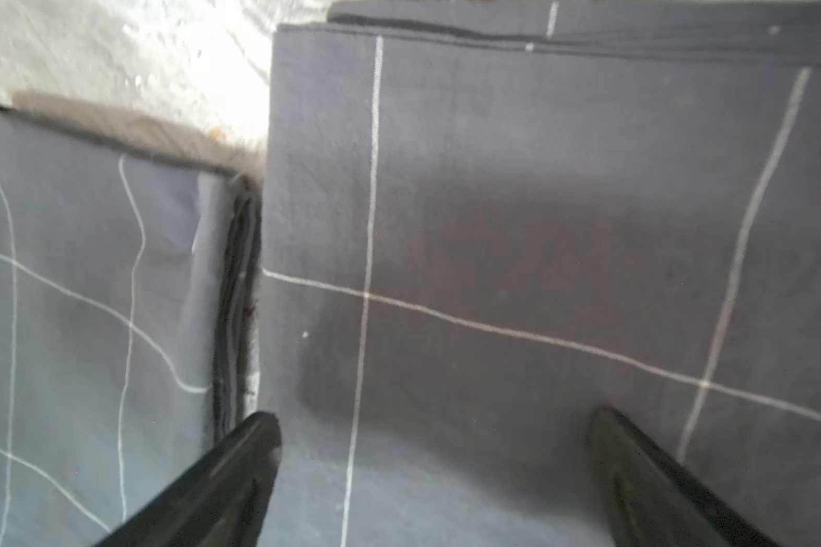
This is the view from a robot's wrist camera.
How far do you have to raise or lower the gripper, in its own frame, to point straight at the grey cloth located at (570, 223) in inches? Answer in a sentence.

I'd say 2.0 inches up.

What forward advance puts the fingertips level with the grey cloth located at (570, 223) in inches? Answer in a sentence.

The grey cloth located at (570, 223) is 0.7 inches ahead.

left or right for the grey cloth located at (570, 223)
Tell me briefly.

Right.

